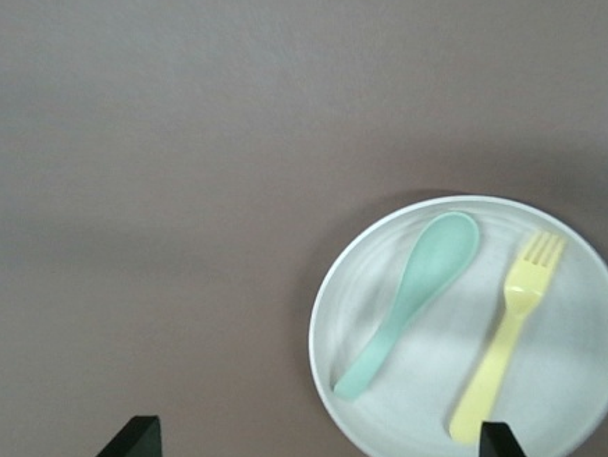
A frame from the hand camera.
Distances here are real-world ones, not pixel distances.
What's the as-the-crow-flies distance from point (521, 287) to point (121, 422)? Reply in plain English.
I'd say 12.2 inches.
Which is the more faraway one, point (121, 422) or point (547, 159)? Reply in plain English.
The more distant is point (121, 422).
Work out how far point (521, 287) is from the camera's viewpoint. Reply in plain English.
Looks like 13.2 inches.
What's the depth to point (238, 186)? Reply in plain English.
Depth: 14.3 inches.
